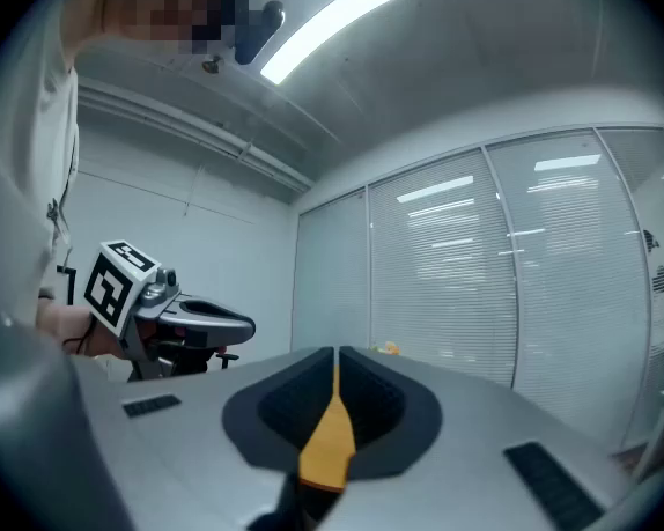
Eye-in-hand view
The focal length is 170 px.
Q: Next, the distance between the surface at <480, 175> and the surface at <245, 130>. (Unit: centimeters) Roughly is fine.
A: approximately 274 centimeters
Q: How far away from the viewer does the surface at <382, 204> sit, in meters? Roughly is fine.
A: approximately 1.53 meters
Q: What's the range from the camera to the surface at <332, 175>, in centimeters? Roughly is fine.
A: approximately 205 centimeters
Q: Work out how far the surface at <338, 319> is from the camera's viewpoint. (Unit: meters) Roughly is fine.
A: approximately 1.65 meters
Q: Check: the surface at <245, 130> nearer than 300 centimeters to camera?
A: yes
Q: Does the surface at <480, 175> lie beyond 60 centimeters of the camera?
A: yes
